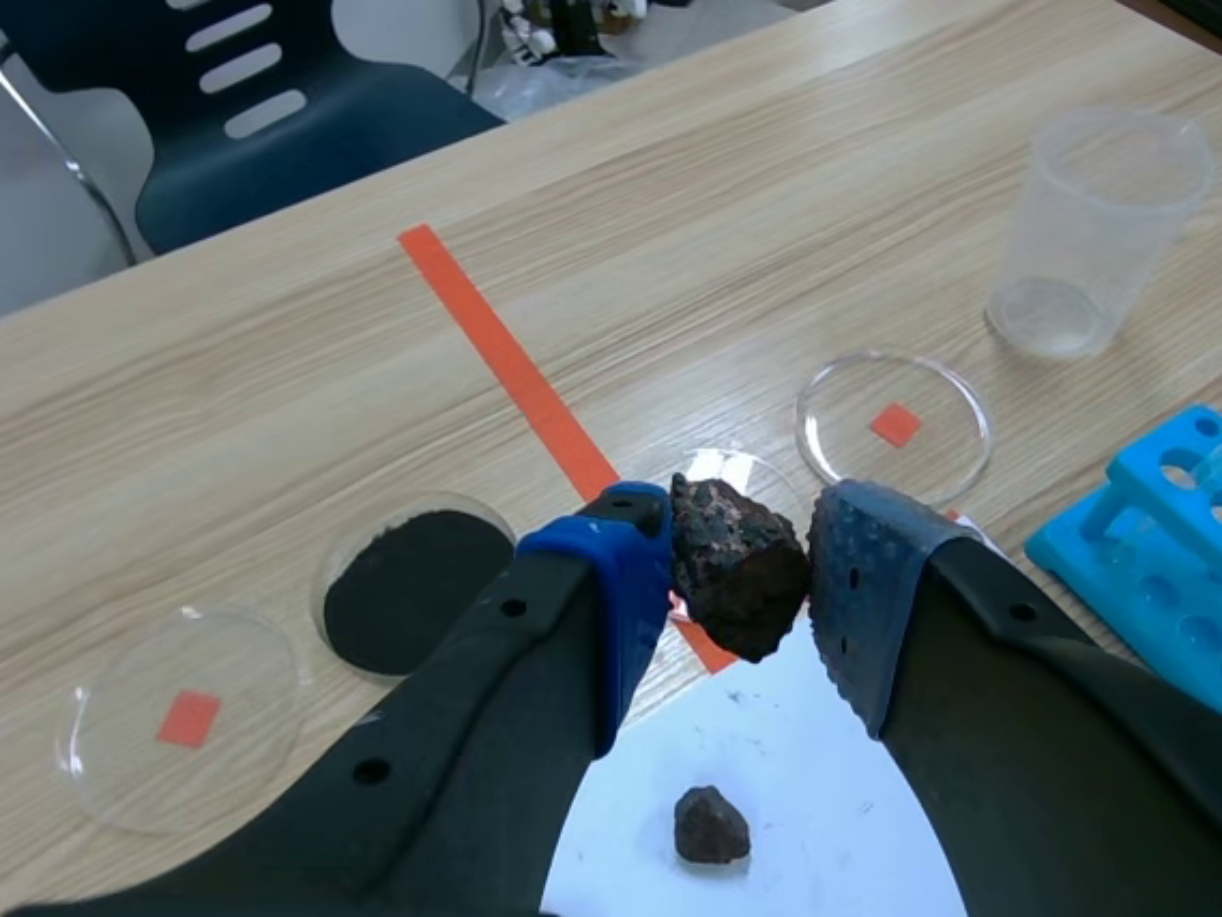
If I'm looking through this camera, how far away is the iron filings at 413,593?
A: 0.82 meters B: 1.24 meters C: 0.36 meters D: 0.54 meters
C
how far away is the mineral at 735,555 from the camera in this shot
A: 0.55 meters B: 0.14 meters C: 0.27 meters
B
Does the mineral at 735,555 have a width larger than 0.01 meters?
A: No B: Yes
B
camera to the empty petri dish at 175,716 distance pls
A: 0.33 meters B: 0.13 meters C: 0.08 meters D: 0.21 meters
A
